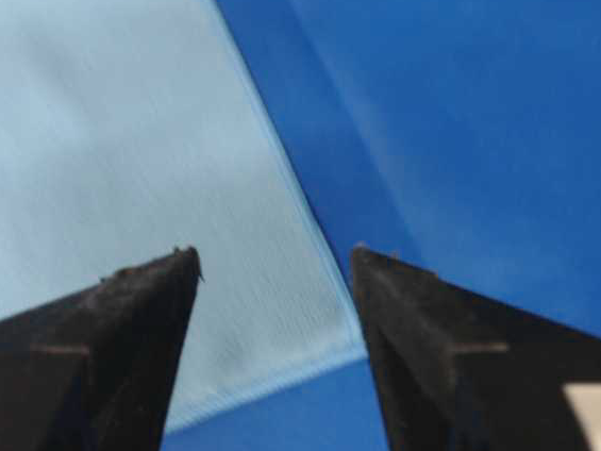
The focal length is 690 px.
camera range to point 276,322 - 26.8 cm.
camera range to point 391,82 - 30.2 cm.
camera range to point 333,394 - 26.4 cm.
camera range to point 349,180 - 28.6 cm.
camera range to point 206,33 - 30.7 cm.
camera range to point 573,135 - 29.5 cm.
